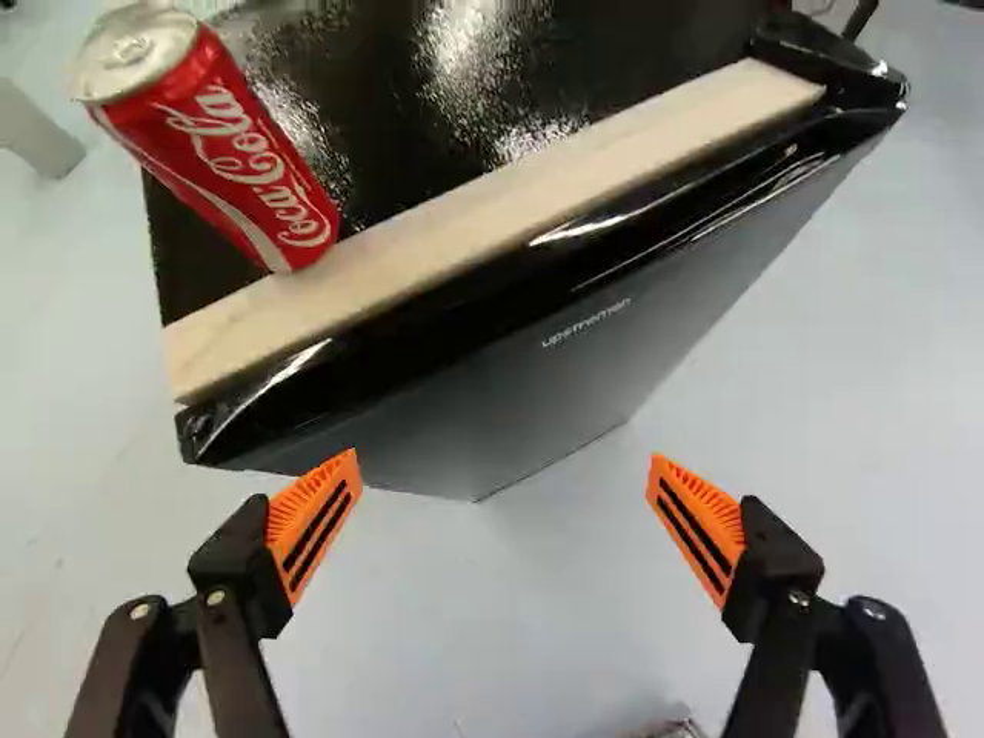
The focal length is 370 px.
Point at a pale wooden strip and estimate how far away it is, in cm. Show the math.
Position in the image: (494, 199)
Opposite edges: (166, 369), (794, 75)
Span in the image = √((794 − 166)² + (369 − 75)²) = 693 px
True span ≈ 43.9 cm
Depth = focal length × true span / span in the image = 370 × 43.9 / 693 = 23.4 cm
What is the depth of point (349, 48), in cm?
30.3
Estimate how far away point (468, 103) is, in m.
0.265
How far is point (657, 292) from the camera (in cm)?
27.9
